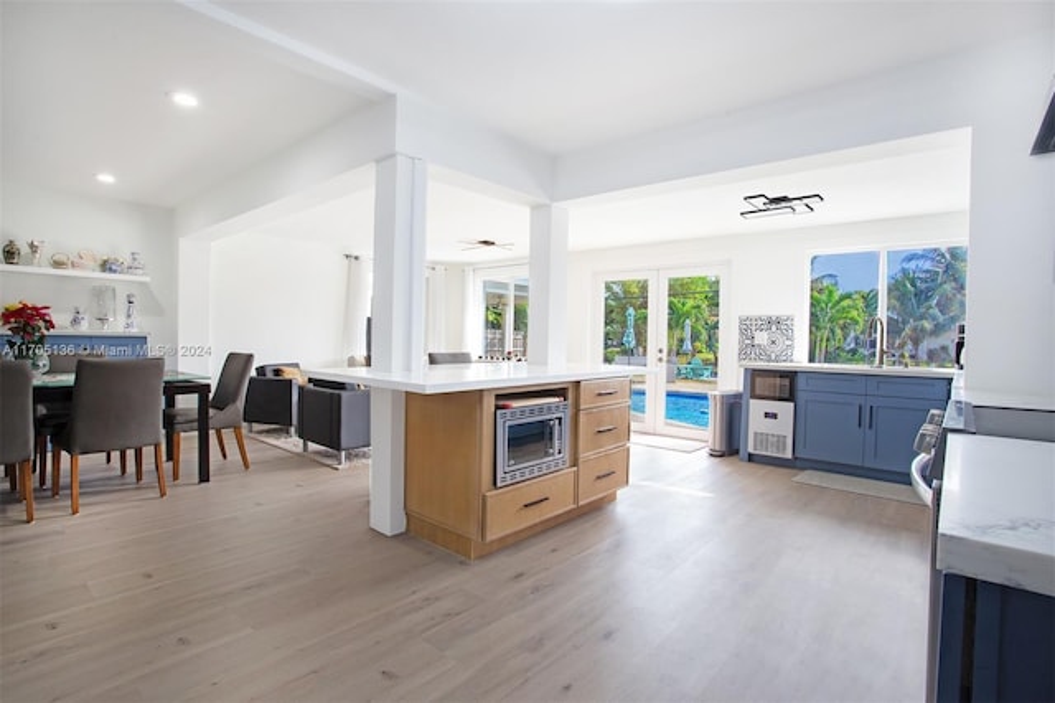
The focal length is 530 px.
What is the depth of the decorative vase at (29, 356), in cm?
351.0
